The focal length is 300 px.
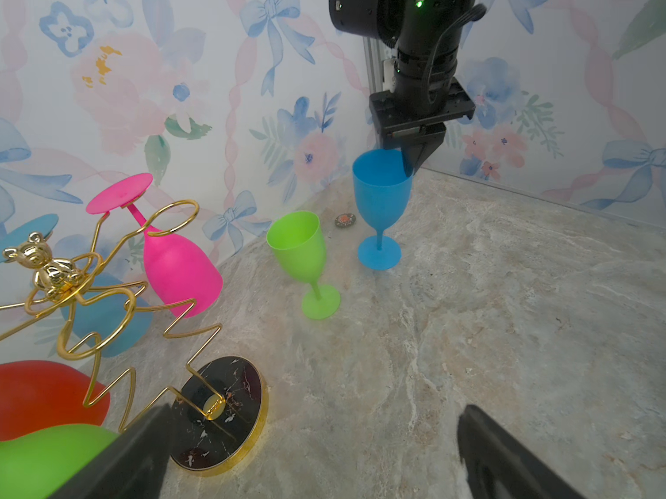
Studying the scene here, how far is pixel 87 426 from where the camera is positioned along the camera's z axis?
0.787ft

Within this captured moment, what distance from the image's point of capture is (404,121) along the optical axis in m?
0.33

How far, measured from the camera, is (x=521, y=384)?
0.39 metres

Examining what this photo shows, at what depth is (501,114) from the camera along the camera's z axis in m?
0.65

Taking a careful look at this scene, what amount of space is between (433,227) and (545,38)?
344 mm

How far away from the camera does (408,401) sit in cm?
40.2

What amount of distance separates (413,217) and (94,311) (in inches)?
22.67

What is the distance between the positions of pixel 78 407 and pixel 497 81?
32.50 inches

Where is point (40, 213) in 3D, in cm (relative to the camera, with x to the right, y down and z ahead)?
(-49.6, -5.7, 47.4)

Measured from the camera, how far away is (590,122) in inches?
21.65

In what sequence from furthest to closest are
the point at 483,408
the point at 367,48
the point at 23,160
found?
1. the point at 367,48
2. the point at 23,160
3. the point at 483,408

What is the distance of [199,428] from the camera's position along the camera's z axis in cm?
41.2

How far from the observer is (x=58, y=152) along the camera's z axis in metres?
0.46

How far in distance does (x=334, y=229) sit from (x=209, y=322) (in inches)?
12.85

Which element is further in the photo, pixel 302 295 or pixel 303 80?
pixel 303 80

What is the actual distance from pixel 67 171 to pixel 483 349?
0.71 m

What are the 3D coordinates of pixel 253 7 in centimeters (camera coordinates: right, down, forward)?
(-15.7, -44.5, 57.9)

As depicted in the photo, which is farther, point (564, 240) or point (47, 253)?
point (564, 240)

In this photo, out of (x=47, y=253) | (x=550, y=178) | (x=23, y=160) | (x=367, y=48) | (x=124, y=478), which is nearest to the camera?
(x=124, y=478)

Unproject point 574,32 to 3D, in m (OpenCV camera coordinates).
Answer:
(0.380, -0.322, 0.501)

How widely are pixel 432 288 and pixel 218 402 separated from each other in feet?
1.25

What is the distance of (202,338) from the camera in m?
0.55

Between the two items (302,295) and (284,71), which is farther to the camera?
(284,71)
